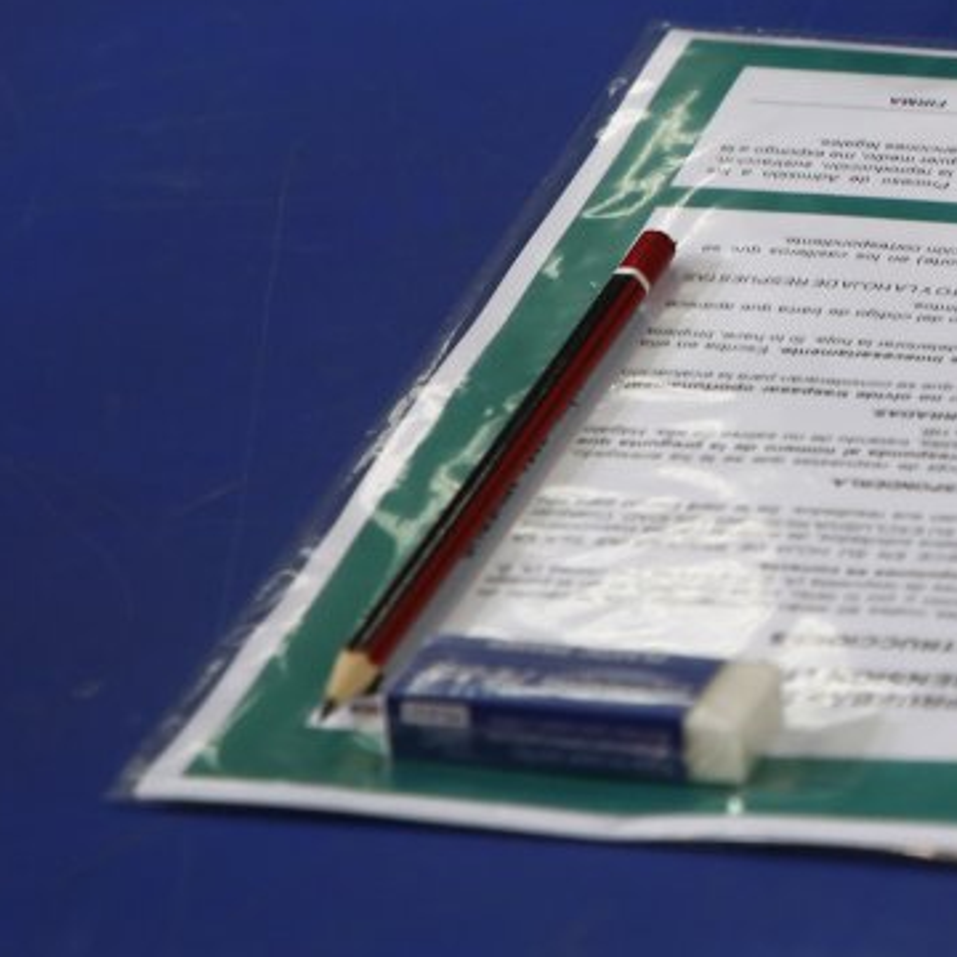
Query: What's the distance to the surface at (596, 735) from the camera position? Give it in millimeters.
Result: Roughly 713 millimeters
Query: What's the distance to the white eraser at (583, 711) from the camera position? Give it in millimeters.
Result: Roughly 712 millimeters
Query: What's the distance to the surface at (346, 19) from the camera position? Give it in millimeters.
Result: Roughly 930 millimeters
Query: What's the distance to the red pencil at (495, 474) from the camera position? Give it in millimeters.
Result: Roughly 773 millimeters
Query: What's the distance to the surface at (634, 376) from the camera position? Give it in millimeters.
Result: Roughly 804 millimeters
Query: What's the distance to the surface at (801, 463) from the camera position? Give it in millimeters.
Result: Roughly 776 millimeters
